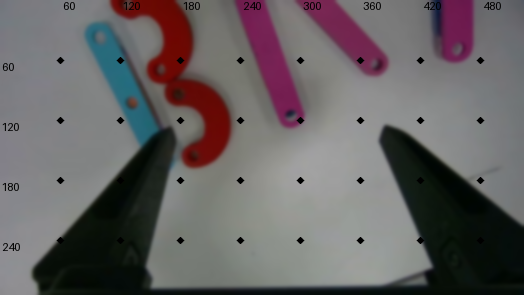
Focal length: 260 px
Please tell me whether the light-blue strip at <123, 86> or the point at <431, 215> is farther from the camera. the light-blue strip at <123, 86>
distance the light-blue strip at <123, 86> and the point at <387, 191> 0.231 m
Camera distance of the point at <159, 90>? 0.210 m
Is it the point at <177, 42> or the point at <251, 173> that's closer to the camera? the point at <177, 42>
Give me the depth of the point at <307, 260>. 0.246 m
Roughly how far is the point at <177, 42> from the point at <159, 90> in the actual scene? 0.042 m
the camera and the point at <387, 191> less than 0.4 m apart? yes
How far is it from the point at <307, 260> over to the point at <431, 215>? 0.182 m
